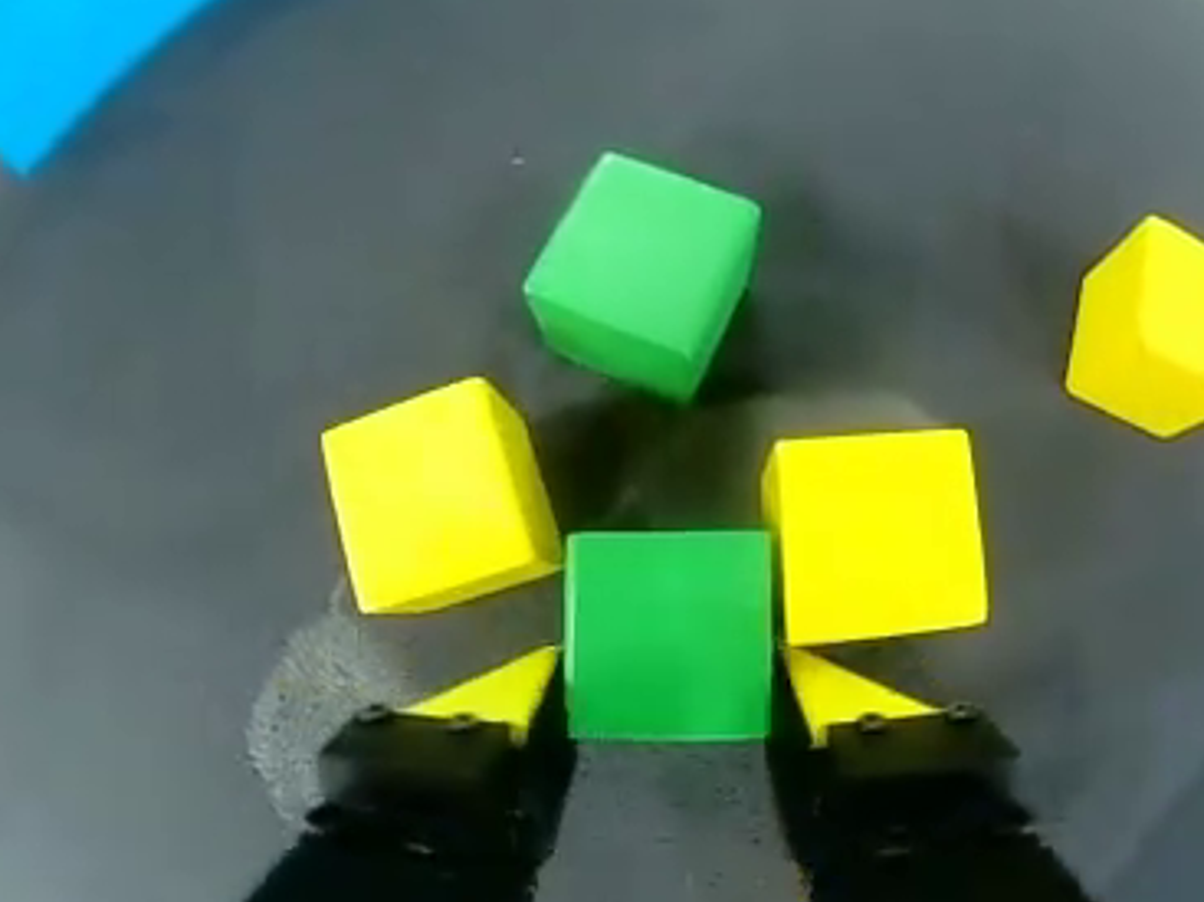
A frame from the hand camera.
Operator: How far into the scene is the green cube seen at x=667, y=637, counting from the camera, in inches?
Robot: ~3.6 inches
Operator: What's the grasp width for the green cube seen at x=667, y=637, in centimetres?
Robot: ~2.9 centimetres
